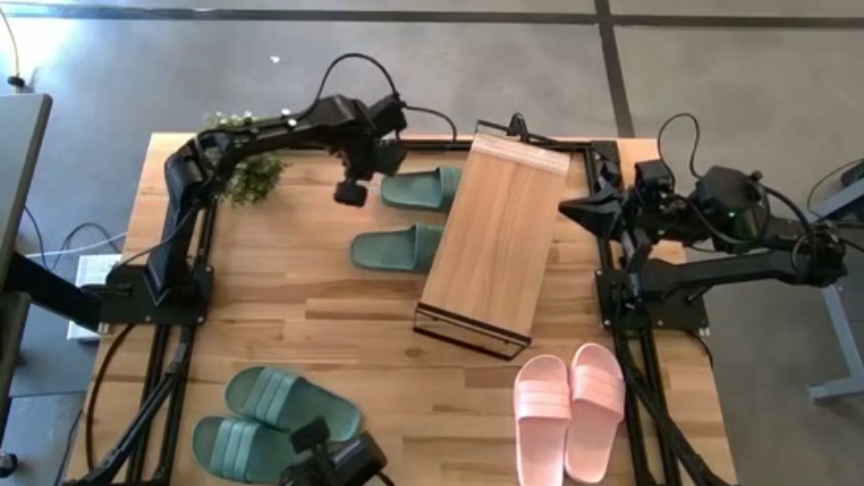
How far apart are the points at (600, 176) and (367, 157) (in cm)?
41.0
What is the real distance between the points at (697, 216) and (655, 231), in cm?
5.3
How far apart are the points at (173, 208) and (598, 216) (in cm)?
64.3
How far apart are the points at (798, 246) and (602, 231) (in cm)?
29.8
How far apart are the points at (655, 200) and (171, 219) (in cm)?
71.6
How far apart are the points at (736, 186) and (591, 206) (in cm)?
16.8
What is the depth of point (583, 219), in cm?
69.1
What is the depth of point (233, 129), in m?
0.752
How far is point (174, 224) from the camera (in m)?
0.815
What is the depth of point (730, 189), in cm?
60.7
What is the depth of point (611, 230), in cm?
67.1
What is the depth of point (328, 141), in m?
0.838
